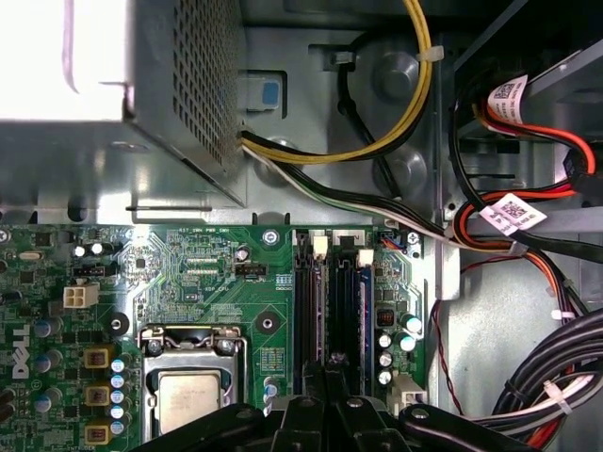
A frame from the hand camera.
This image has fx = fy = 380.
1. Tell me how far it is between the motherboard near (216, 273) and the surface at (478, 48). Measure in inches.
7
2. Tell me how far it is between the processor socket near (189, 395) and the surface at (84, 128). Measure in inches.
6
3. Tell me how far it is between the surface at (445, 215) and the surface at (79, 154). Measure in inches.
7
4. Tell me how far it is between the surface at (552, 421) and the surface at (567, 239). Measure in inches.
3
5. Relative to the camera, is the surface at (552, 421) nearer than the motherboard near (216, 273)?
yes
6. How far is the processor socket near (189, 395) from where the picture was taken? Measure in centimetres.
18
